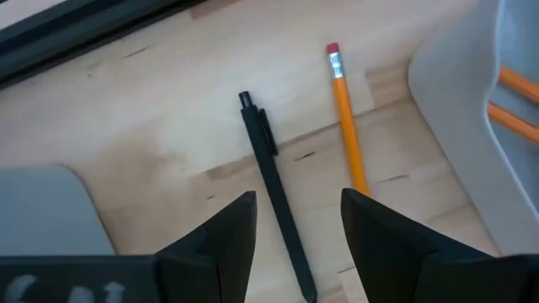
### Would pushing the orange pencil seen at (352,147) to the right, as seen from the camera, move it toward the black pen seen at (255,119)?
no

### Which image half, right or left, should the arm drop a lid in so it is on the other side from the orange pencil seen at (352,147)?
left

